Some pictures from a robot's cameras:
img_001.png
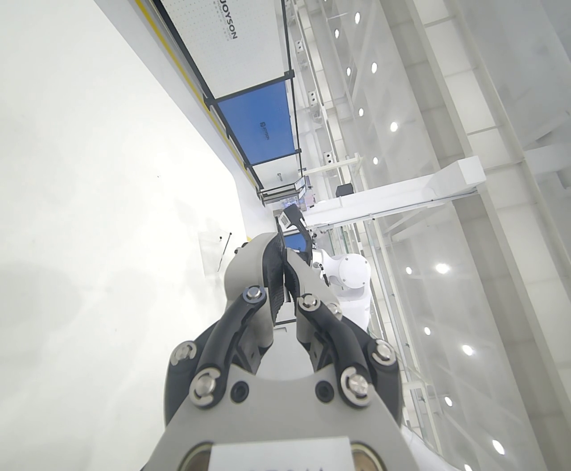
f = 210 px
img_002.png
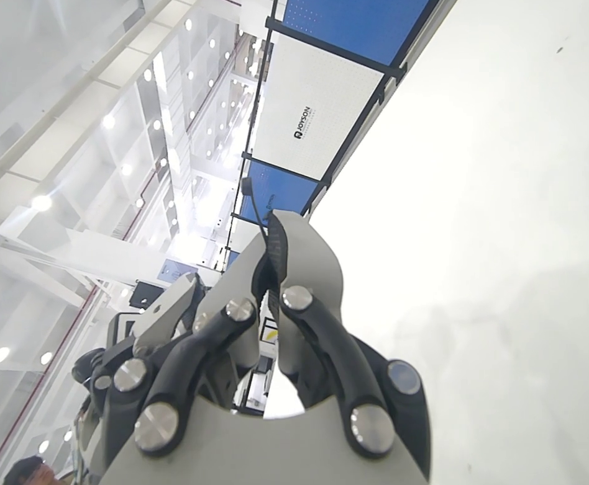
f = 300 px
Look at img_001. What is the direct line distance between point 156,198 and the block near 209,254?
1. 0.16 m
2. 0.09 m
1.

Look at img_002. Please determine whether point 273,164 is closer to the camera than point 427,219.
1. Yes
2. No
2.

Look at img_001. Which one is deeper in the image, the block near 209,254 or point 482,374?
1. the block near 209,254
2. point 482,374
2.

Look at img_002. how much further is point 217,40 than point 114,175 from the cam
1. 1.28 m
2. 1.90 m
1.

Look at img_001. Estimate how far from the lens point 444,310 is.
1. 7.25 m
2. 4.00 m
2.

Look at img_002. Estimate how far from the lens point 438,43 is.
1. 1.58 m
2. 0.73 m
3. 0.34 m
3.

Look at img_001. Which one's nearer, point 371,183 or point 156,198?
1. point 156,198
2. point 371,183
1.

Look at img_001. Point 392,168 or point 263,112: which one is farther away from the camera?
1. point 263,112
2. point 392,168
2.

